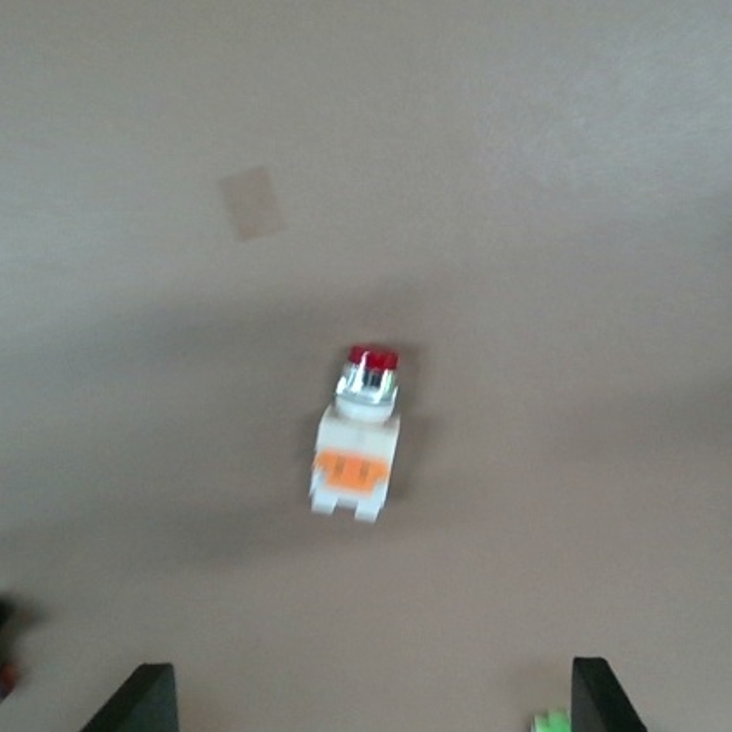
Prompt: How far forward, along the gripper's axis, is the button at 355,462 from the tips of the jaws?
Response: approx. 156 millimetres

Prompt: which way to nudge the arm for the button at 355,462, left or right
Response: left

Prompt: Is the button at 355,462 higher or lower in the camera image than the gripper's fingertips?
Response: higher

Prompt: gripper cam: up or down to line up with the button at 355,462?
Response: up

